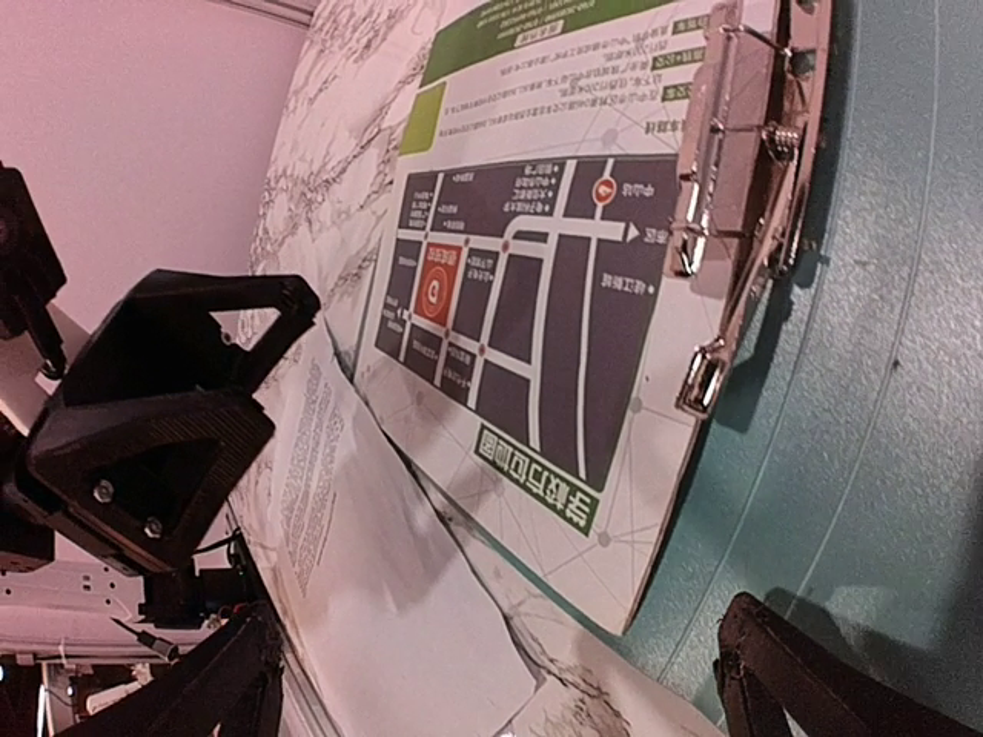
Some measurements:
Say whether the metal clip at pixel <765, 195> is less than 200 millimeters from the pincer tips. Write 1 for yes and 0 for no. 1
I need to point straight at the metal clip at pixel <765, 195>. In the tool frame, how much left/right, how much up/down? right: 58 millimeters, up: 79 millimeters
